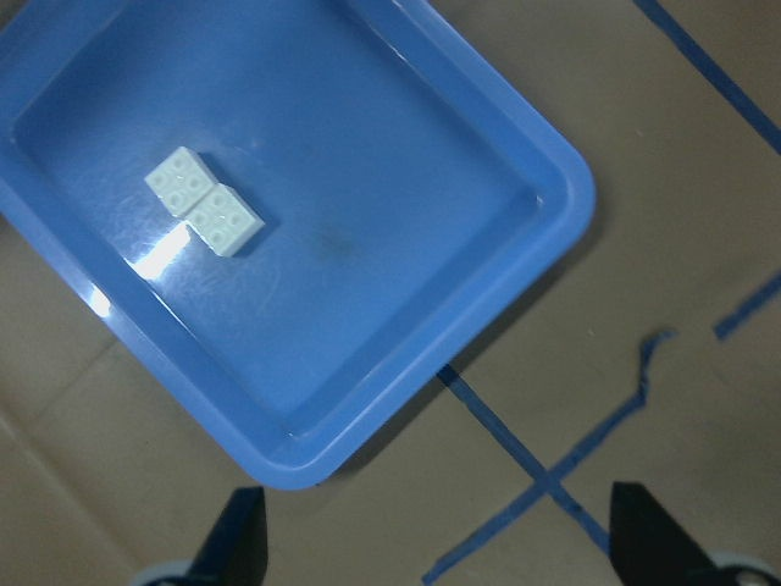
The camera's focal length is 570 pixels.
Q: How far is the blocks at x=181, y=181 in front of your fingers, counting only the gripper's forward direction? In inches, please.
A: 7.8 inches
Q: The blocks at x=181, y=181 sit on which side of the fingers, left or right?
A: left
